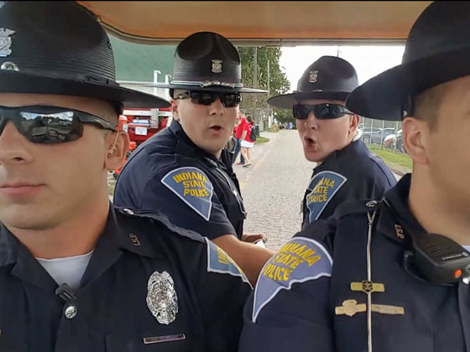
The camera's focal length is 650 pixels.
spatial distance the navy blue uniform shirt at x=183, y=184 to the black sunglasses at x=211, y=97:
0.27 m
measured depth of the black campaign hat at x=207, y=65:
1.47 m
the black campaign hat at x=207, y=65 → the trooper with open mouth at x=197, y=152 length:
0.20 m
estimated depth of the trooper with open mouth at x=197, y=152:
1.47 m
